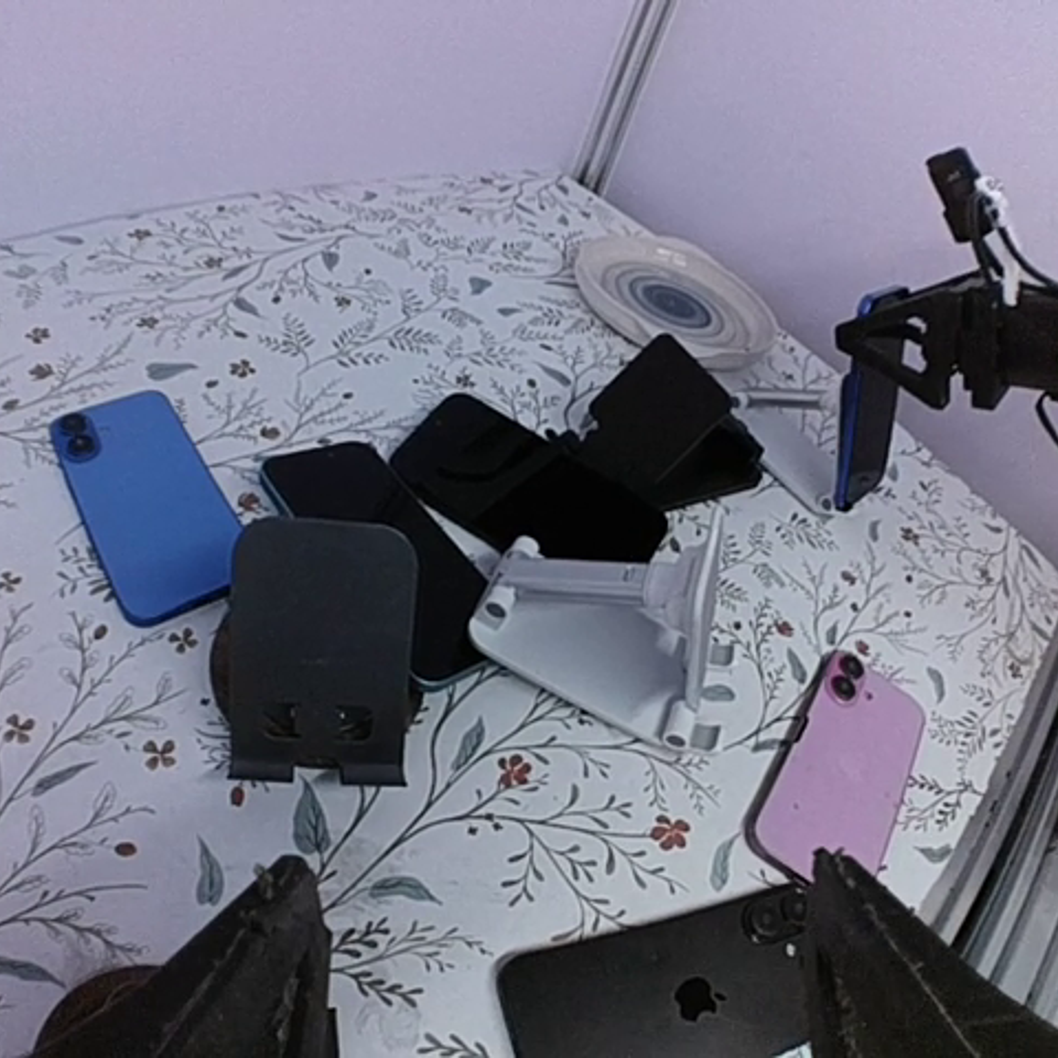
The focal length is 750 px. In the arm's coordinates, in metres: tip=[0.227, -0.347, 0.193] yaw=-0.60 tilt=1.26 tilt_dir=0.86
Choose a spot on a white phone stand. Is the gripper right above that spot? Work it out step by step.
White phone stand: pixel (611, 638)
Going straight down, the gripper lands at: (392, 1029)
Offset right in the image ≈ 0.082 m
Offset up in the image ≈ 0.185 m
Image right, in the arm's axes = (cos(yaw), sin(yaw)) = (cos(-0.60), sin(-0.60)) = (0.825, -0.565)
Image up, in the arm's axes = (-sin(yaw), cos(yaw)) = (0.565, 0.825)
Move = offset right * image right + offset up * image up = 0.082 * (0.825, -0.565) + 0.185 * (0.565, 0.825) = (0.172, 0.106) m
Target = tip + move = (0.227, -0.347) + (0.172, 0.106) = (0.399, -0.241) m
Length of the move = sqrt(0.172^2 + 0.106^2) = 0.202 m
Lined up (within 0.02 m)? 0.202 >= 0.02, so no
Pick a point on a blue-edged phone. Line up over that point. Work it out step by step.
Blue-edged phone: pixel (157, 516)
Going straight down, the gripper lands at: (392, 1029)
Offset right in the image ≈ -0.144 m
Offset up in the image ≈ 0.202 m
Image right, in the arm's axes = (cos(yaw), sin(yaw)) = (cos(-0.60), sin(-0.60)) = (0.825, -0.565)
Image up, in the arm's axes = (-sin(yaw), cos(yaw)) = (0.565, 0.825)
Move = offset right * image right + offset up * image up = -0.144 * (0.825, -0.565) + 0.202 * (0.565, 0.825) = (-0.005, 0.248) m
Target = tip + move = (0.227, -0.347) + (-0.005, 0.248) = (0.222, -0.099) m
Length of the move = sqrt((-0.005)^2 + 0.248^2) = 0.248 m
Already lined up (within 0.02 m)? 0.248 >= 0.02, so no
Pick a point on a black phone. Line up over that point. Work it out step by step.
Black phone: pixel (474, 463)
Going straight down, the gripper lands at: (392, 1029)
Offset right in the image ≈ 0.005 m
Offset up in the image ≈ 0.280 m
Image right, in the arm's axes = (cos(yaw), sin(yaw)) = (cos(-0.60), sin(-0.60)) = (0.825, -0.565)
Image up, in the arm's axes = (-sin(yaw), cos(yaw)) = (0.565, 0.825)
Move = offset right * image right + offset up * image up = 0.005 * (0.825, -0.565) + 0.280 * (0.565, 0.825) = (0.162, 0.228) m
Target = tip + move = (0.227, -0.347) + (0.162, 0.228) = (0.389, -0.119) m
Length of the move = sqrt(0.162^2 + 0.228^2) = 0.280 m
Already lined up (within 0.02 m)? 0.280 >= 0.02, so no
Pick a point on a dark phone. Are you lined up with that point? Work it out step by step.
Dark phone: pixel (858, 435)
Going straight down, the gripper lands at: (392, 1029)
Offset right in the image ≈ 0.243 m
Offset up in the image ≈ 0.344 m
Image right, in the arm's axes = (cos(yaw), sin(yaw)) = (cos(-0.60), sin(-0.60)) = (0.825, -0.565)
Image up, in the arm's axes = (-sin(yaw), cos(yaw)) = (0.565, 0.825)
Move = offset right * image right + offset up * image up = 0.243 * (0.825, -0.565) + 0.344 * (0.565, 0.825) = (0.395, 0.147) m
Target = tip + move = (0.227, -0.347) + (0.395, 0.147) = (0.622, -0.200) m
Length of the move = sqrt(0.395^2 + 0.147^2) = 0.421 m
Lined up (within 0.02 m)? 0.421 >= 0.02, so no
